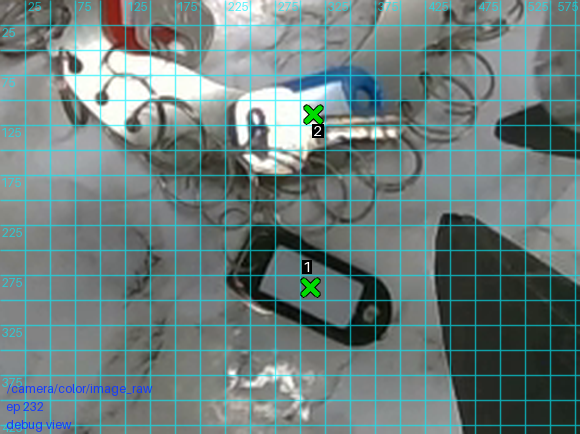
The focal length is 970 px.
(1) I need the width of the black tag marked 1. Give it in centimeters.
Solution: 2.2
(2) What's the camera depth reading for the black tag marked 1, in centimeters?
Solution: 28.0
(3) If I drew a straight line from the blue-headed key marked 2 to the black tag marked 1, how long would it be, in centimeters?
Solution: 5.1
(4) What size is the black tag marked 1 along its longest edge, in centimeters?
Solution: 5.0
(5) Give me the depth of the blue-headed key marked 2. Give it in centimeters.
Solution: 28.7
